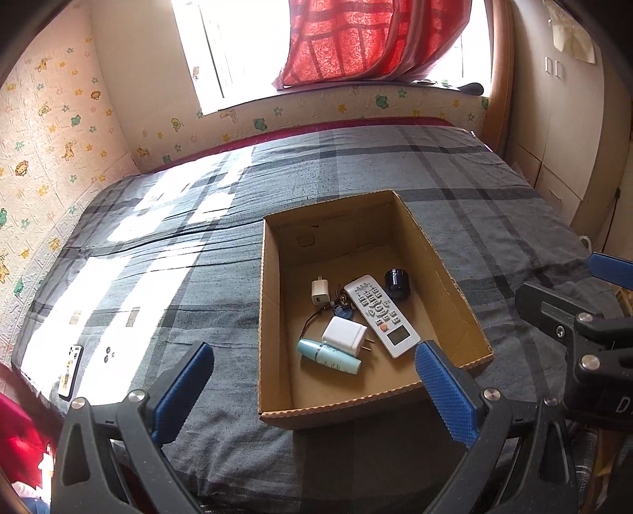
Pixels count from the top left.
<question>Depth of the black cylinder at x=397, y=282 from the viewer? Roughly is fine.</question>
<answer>Roughly 13 in.</answer>
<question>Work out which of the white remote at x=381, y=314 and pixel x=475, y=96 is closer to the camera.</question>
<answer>The white remote at x=381, y=314.</answer>
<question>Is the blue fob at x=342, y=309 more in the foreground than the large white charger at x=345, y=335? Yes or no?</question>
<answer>No.</answer>
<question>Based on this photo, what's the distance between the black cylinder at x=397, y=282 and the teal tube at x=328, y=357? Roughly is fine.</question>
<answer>Roughly 6 in.</answer>
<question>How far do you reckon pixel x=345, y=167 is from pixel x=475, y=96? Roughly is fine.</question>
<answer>Roughly 46 in.</answer>
